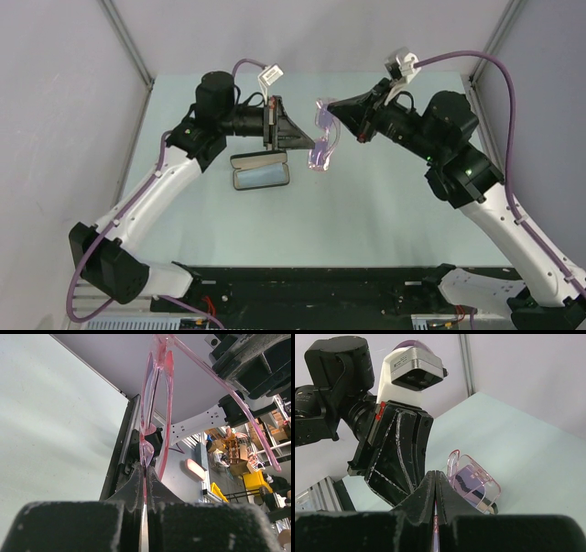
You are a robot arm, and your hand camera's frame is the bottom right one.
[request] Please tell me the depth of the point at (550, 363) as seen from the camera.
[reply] 24.3 inches
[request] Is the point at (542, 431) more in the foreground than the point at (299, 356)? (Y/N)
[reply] N
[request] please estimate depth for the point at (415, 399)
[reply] 9.7 inches
